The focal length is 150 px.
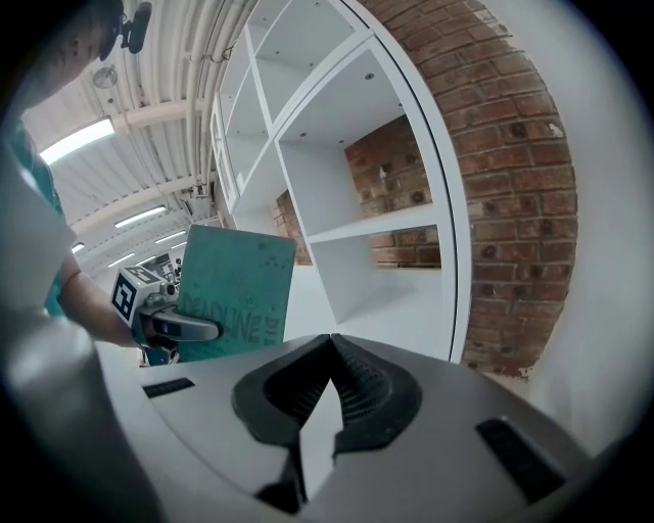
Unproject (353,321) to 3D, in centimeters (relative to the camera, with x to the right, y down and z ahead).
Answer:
(6.0, 15.7, 38.7)

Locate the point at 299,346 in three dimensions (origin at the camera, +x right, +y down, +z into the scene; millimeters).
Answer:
(-18, 51, 85)

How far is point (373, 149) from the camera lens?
420 mm

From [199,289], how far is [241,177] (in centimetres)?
51.4

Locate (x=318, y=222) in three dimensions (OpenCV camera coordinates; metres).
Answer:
(-0.027, -0.091, 0.348)

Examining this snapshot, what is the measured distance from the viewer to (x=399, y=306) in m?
0.386

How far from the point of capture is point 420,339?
0.272 m

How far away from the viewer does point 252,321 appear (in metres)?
0.199

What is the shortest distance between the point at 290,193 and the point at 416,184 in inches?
13.56

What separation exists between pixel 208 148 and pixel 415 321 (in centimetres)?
272.7

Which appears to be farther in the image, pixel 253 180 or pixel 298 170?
pixel 253 180

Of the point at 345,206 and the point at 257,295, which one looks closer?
the point at 257,295

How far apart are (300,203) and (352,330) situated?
0.320 metres

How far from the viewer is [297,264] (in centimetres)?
108.6

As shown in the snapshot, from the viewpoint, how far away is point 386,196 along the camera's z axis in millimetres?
461

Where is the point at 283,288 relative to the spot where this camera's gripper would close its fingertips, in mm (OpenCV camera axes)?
(-58, -15, 103)

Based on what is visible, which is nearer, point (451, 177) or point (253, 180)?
point (451, 177)

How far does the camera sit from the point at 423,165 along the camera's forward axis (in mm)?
342

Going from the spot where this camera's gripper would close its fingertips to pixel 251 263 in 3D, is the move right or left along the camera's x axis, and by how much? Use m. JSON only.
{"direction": "left", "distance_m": 0.102}

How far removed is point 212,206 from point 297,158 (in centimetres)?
425.5

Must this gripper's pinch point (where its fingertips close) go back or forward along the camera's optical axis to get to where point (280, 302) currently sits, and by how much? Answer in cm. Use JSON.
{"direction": "forward", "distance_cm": 10.2}

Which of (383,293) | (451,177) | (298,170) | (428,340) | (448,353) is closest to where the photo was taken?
(451,177)

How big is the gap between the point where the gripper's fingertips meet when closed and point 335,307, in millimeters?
287

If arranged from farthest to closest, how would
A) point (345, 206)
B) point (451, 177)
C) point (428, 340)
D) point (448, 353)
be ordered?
point (345, 206) > point (428, 340) > point (448, 353) > point (451, 177)

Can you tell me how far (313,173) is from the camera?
337mm

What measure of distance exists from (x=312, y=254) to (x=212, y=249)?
0.199 meters

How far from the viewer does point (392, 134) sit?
1.171 ft
